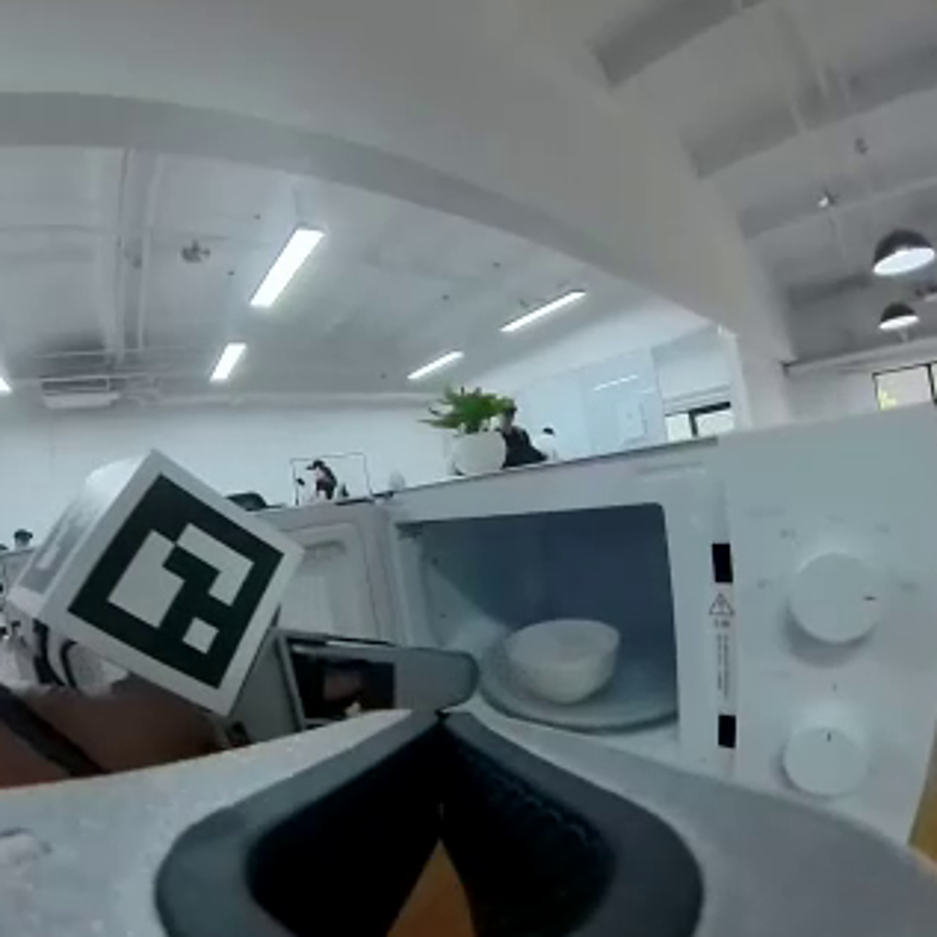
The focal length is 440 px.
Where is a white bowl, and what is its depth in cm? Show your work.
Pixel: (563, 657)
Opposite edges: (506, 662), (616, 662)
Span in the image = 616 − 506 = 110 px
Actual span ≈ 9.3 cm
Depth = focal length × actual span ÷ span in the image = 440 × 9.3 ÷ 110 = 37.2 cm
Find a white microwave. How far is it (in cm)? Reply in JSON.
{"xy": [829, 610], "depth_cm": 14.6}
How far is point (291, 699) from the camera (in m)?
0.144
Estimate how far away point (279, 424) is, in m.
5.519
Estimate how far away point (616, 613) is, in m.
0.553
